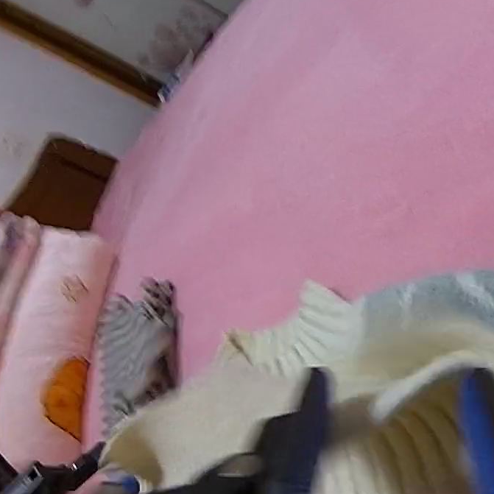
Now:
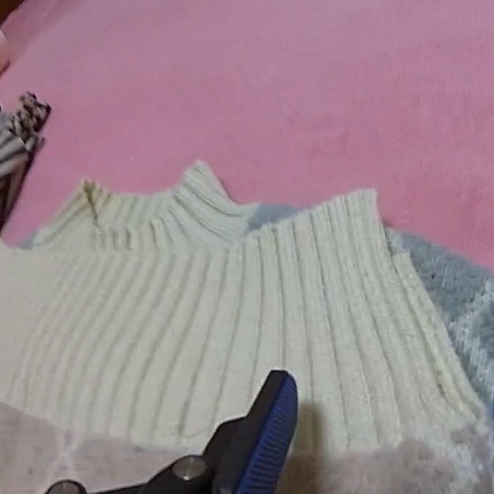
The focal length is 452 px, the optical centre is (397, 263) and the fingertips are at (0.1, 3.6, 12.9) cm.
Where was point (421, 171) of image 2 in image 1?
[477, 209]
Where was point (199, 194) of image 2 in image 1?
[320, 308]
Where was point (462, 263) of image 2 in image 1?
out of view
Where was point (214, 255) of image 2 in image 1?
[349, 352]
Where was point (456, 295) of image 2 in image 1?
out of view
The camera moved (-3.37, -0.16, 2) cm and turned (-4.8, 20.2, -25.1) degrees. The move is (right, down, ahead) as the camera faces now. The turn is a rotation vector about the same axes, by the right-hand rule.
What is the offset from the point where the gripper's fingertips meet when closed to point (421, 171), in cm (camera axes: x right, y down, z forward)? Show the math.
In image 1: (477, 209)
Lens distortion: small
Corrected for the turn = (477, 209) rotated by (4.8, -20.2, 25.1) degrees = (345, 176)
Parallax in x = 345 - 421 = -76 px
Pixels from centre = 345 - 397 = -52 px
Depth = (focal length * move right - pixels from centre * move ahead) / parallax = (452 * (-3.37) - (-52) * 2) / (-76) = (-1523.24 - (-104)) / (-76) = -1419.24 / (-76) = 18.7 cm
Right of the camera = (x - centre x) * depth / focal length = (421 - 397) * 18.7 / 452 = 1.0 cm
Down from the camera = (y - centre y) * depth / focal length = (171 - 263) * 18.7 / 452 = -3.8 cm
From the fingertips = (right, down, depth) - fingertips = (1.0, -3.8, 18.7) - (0.1, 3.6, 12.9) = (0.9, -7.4, 5.8) cm
Between the fingers? no
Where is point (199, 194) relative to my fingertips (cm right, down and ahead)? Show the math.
In image 1: (320, 308)
Lens distortion: too large to triangulate
Depth ≈ 20.6 cm
Right of the camera ≈ -9.7 cm
Down from the camera ≈ -3.4 cm
From the fingertips = (right, down, depth) - fingertips = (-9.7, -3.4, 20.6) - (0.1, 3.6, 12.9) = (-9.8, -7.0, 7.7) cm
Between the fingers? no
